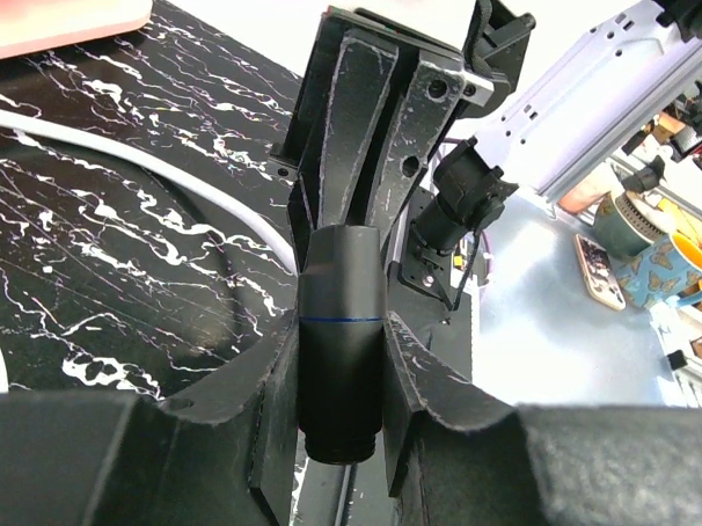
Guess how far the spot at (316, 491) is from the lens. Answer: I'd say 36.0 cm.
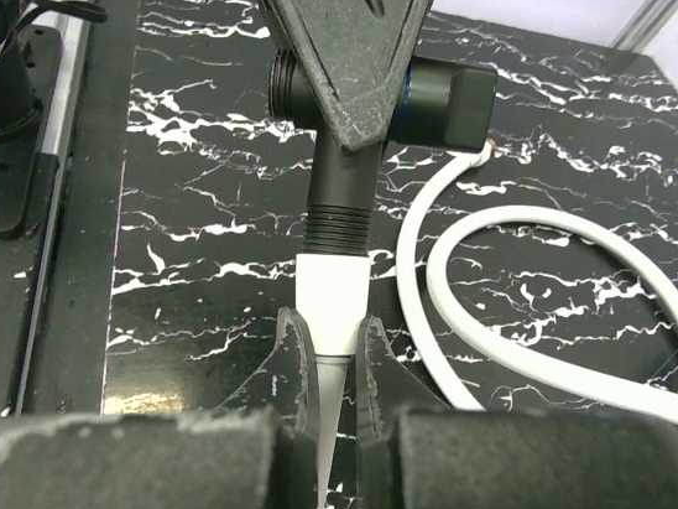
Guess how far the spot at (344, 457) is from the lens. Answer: I'd say 27.9 cm.
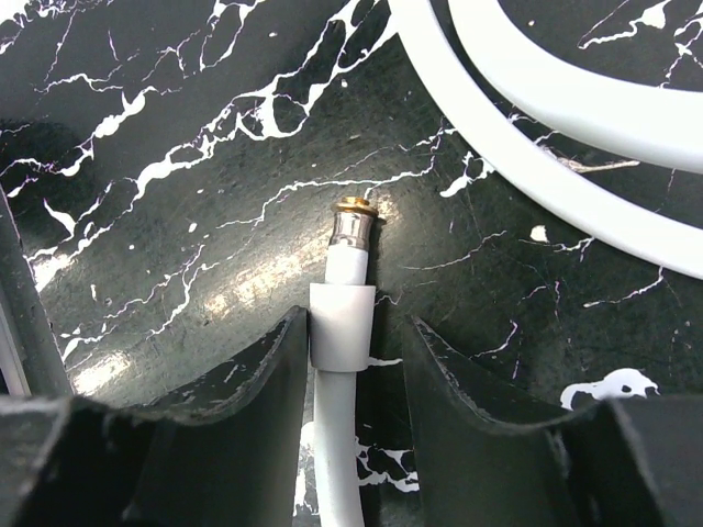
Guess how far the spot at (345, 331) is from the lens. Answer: I'd say 14.1 cm.
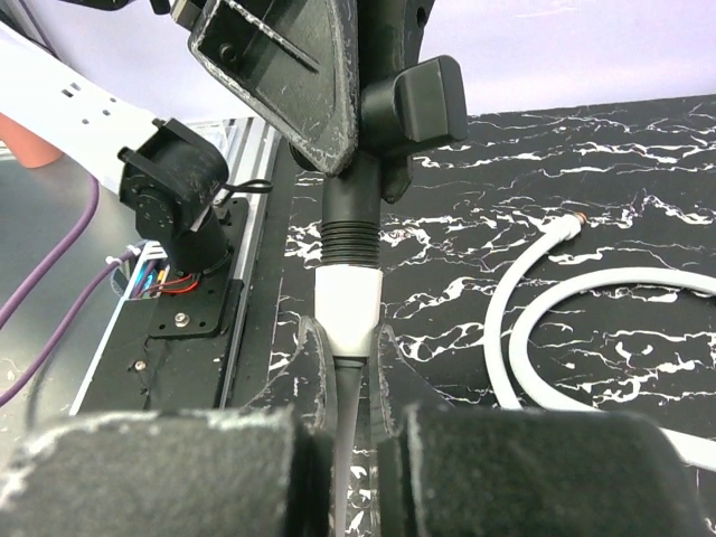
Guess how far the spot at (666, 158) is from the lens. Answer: I'd say 52.8 cm.
